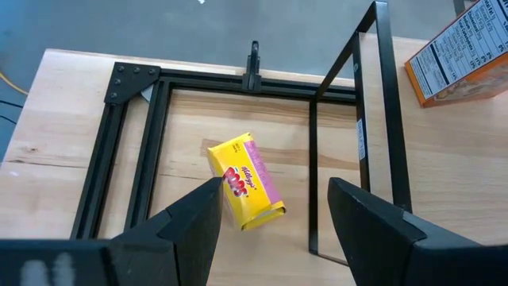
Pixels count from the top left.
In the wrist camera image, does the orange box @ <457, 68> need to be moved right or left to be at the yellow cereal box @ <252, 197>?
left

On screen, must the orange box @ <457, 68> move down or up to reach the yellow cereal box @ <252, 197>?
down

